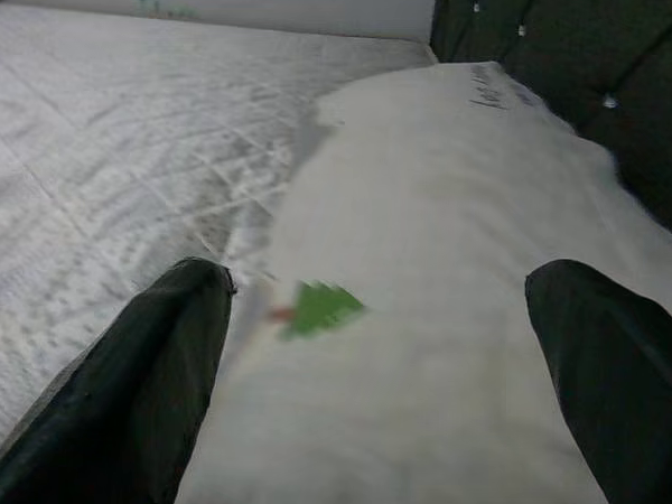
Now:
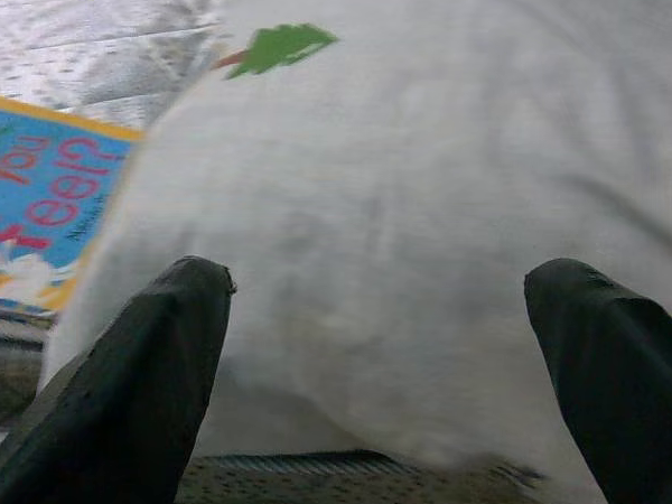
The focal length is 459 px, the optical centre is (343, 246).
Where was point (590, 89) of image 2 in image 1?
hidden
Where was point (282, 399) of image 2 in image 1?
out of view
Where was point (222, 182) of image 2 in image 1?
[282, 445]
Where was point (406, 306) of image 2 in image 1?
out of view
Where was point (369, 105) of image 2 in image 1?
[395, 378]
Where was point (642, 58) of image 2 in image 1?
hidden
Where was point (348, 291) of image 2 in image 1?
out of view
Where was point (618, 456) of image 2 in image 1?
on the gripper
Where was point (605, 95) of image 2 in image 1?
hidden
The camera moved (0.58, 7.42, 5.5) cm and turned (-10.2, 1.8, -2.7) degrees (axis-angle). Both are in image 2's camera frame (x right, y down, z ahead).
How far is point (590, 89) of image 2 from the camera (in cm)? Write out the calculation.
In image 1: hidden, so can't triangulate
Depth ~ 16.3 cm
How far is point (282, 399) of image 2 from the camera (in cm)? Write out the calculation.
In image 1: out of view, so can't triangulate
Depth ~ 17.9 cm
